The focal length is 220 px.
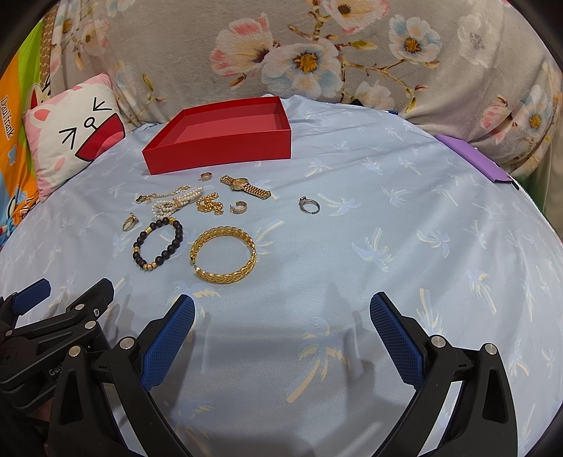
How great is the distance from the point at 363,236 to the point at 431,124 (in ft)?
1.914

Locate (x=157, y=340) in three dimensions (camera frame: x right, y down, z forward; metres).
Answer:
(-0.050, 0.042, 0.069)

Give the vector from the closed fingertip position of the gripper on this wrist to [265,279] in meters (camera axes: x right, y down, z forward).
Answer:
(-0.015, -0.003, 0.037)

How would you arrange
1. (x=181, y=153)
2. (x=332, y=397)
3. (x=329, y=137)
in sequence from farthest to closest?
(x=329, y=137) > (x=181, y=153) > (x=332, y=397)

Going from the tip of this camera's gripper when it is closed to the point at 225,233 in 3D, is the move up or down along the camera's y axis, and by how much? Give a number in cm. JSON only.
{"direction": "up", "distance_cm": 3.9}

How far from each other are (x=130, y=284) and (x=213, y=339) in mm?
99

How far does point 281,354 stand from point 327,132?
16.11 inches

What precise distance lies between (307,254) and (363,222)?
0.243 feet

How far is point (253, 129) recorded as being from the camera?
1.352 ft

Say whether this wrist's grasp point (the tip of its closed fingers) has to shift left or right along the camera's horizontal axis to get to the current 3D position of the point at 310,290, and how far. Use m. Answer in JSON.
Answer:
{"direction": "right", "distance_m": 0.019}

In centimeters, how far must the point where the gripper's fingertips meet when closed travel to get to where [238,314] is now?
4.0

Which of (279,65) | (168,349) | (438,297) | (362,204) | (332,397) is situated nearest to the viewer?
(168,349)

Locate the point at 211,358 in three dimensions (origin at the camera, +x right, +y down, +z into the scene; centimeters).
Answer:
(-4.6, 7.9, 12.0)

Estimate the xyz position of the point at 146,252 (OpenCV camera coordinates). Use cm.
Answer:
(-13.5, 1.6, 18.6)

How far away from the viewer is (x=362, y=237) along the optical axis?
196mm

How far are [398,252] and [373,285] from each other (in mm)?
48

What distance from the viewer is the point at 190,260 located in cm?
18.0

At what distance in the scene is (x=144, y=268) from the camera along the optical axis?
167mm

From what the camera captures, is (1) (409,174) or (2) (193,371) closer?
(2) (193,371)

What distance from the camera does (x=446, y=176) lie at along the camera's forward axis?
0.993ft

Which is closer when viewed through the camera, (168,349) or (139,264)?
(168,349)

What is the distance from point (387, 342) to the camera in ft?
0.290

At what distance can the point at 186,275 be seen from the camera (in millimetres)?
167

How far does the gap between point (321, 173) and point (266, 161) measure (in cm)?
8.6

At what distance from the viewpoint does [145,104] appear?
1.673 ft

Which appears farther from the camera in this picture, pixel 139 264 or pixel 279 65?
pixel 279 65

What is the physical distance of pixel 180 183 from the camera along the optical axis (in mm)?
283
